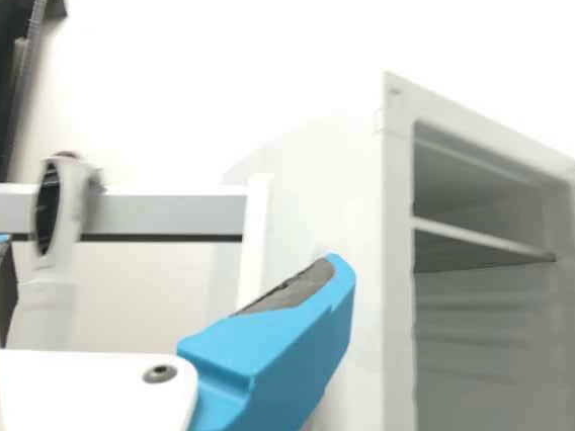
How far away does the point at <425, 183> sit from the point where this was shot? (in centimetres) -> 54.0 centimetres, roughly.
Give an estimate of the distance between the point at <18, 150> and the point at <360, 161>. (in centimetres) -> About 125.1 centimetres, straight-line.
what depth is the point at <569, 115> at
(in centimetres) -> Estimated at 55.4 centimetres.
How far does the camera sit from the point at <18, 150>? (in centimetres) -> 130.2 centimetres.
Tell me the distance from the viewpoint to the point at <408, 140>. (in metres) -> Somewhere near 0.370 metres.
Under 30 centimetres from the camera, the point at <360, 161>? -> no
